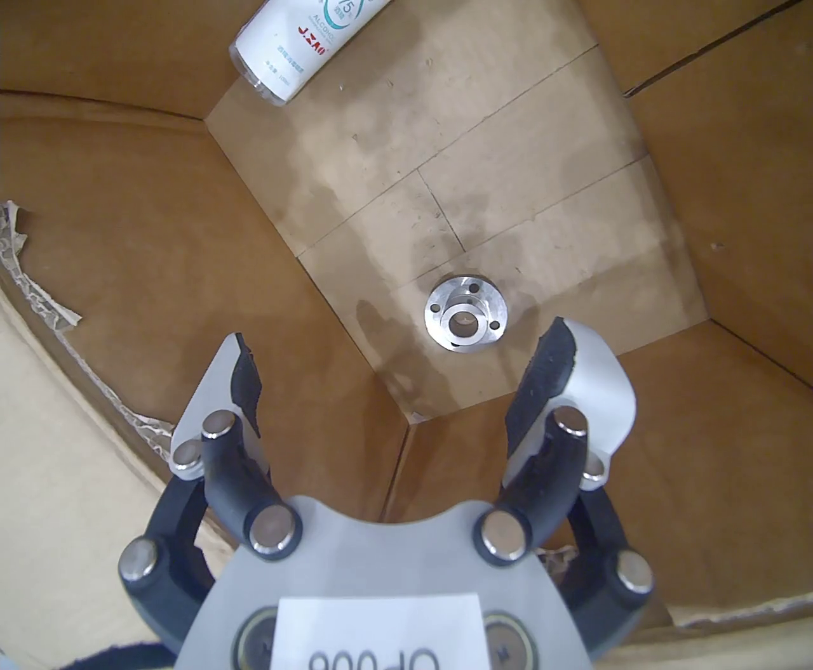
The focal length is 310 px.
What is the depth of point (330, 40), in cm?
15.0
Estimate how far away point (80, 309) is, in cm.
11.1
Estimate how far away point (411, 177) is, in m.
0.19
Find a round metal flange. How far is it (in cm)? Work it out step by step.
Pixel: (464, 313)
Edges: (424, 314), (507, 314)
Span in pixels = 507 - 424 = 83 px
Real span ~ 5.6 cm
Depth = focal length * real span / span in pixels = 310 * 5.6 / 83 = 20.9 cm
